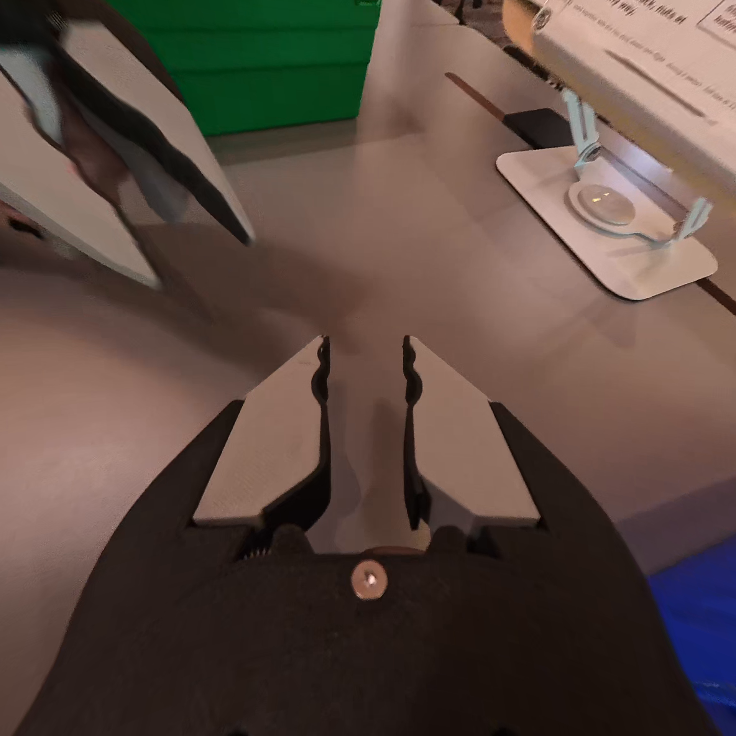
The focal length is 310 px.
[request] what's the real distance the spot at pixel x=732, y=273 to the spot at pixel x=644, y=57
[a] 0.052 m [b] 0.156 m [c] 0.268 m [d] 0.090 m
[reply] c
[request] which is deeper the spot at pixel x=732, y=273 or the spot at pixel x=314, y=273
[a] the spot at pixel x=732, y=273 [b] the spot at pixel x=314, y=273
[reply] a
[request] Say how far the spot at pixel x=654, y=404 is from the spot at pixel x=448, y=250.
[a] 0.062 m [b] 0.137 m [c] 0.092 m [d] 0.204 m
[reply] d
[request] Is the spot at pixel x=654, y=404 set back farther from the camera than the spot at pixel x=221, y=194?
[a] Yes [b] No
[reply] a
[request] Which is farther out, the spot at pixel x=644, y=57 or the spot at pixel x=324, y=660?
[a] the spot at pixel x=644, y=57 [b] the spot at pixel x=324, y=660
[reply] a
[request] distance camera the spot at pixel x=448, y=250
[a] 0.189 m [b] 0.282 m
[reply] b
